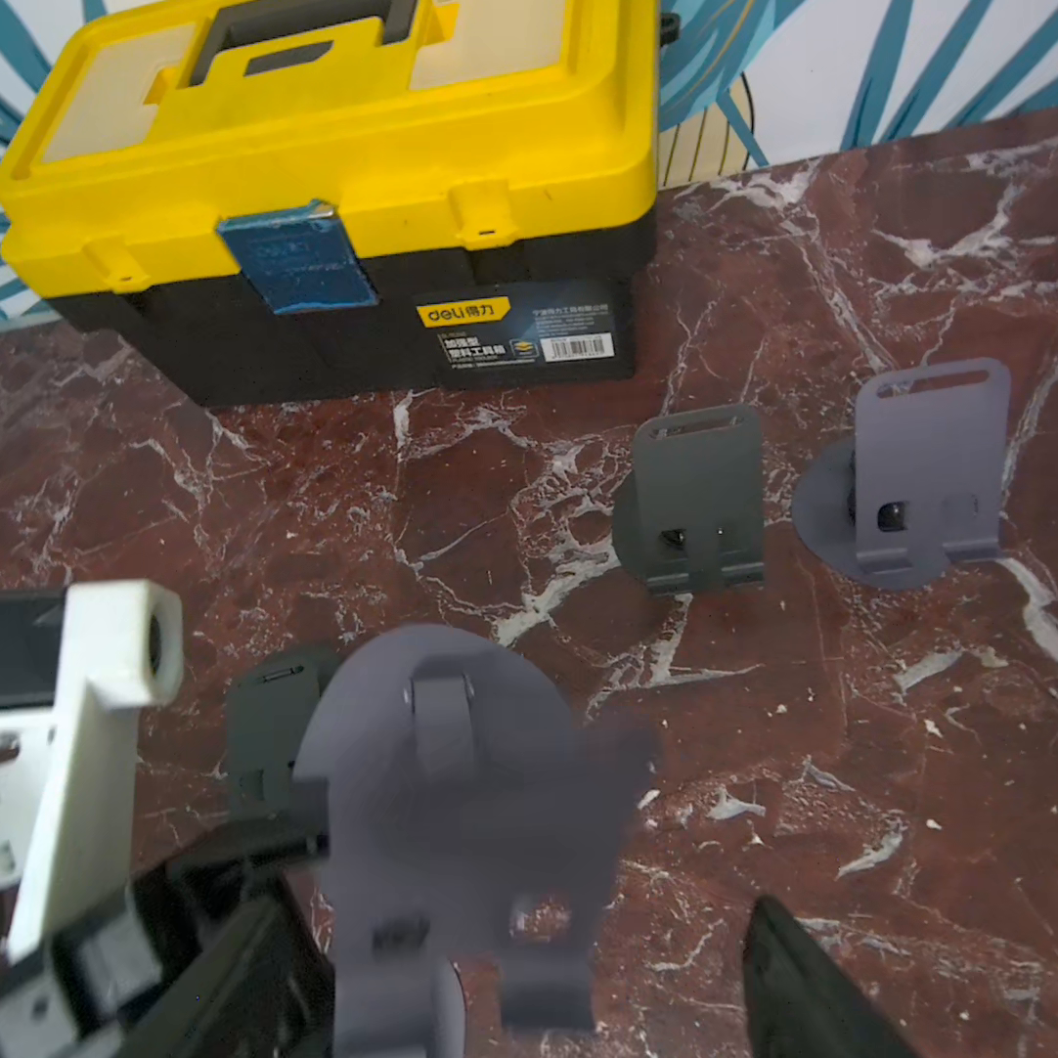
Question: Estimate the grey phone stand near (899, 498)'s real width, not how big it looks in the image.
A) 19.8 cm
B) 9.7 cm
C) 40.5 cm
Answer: B

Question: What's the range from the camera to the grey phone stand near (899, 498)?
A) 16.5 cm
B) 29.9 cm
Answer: B

